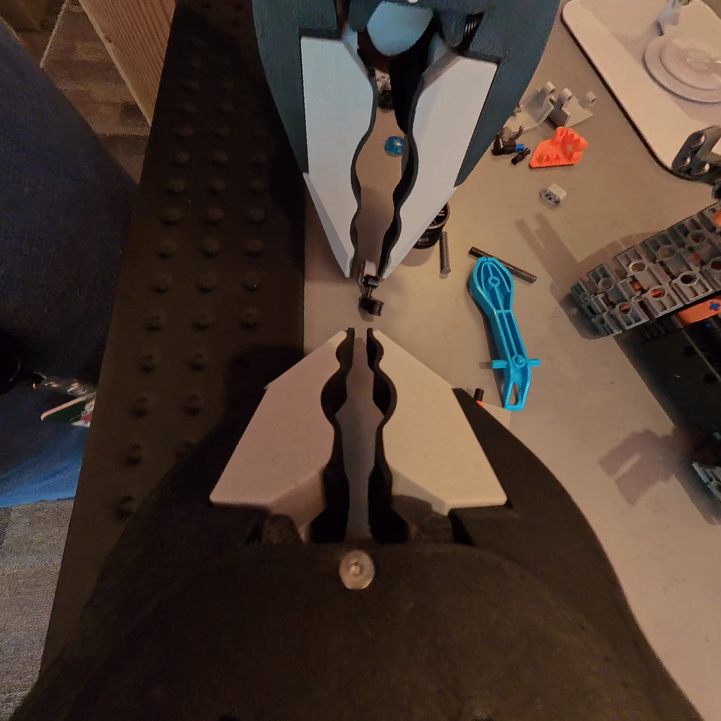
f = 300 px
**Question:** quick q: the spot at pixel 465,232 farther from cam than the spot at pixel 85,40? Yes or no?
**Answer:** No.

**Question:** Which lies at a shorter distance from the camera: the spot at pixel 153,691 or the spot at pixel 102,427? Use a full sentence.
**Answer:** Weighing the spot at pixel 153,691 against the spot at pixel 102,427 for camera distance, the nearer is the spot at pixel 153,691.

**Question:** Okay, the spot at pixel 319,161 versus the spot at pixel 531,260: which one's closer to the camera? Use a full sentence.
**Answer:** Of the spot at pixel 319,161 and the spot at pixel 531,260, nearest the camera position is the spot at pixel 319,161.

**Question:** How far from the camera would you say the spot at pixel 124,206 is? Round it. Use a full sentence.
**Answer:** Relative to the camera, the spot at pixel 124,206 sits at a depth of 21 centimetres.

